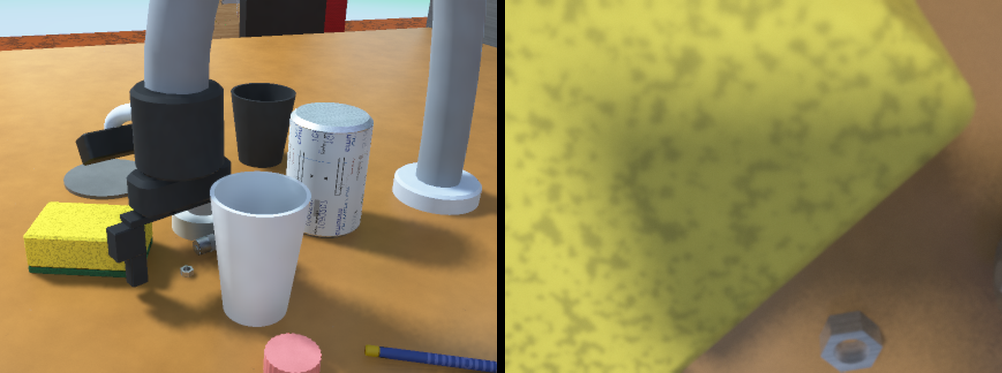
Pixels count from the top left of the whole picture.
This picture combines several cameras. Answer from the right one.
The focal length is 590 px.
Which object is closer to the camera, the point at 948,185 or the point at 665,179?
the point at 665,179

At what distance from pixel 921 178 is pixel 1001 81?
1.8cm

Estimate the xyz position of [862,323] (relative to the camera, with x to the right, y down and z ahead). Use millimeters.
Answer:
(19, 24, 103)

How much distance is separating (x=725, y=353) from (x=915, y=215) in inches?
1.80

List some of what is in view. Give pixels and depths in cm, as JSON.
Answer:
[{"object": "nut", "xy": [850, 350], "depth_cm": 10.8}]

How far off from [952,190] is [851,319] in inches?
1.17

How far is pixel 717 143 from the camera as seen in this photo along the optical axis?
0.05m

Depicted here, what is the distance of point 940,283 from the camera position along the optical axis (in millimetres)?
101

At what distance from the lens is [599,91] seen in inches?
1.78

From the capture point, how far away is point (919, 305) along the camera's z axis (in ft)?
0.34

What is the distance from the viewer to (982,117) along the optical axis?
84mm

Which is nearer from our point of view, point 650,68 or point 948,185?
point 650,68

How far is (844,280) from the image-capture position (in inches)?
4.01

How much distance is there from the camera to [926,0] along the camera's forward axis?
0.247 ft

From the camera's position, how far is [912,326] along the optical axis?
0.352ft

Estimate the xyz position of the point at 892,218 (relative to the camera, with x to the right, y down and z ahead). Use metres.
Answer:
(0.022, 0.005, 0.094)

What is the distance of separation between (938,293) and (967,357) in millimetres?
18
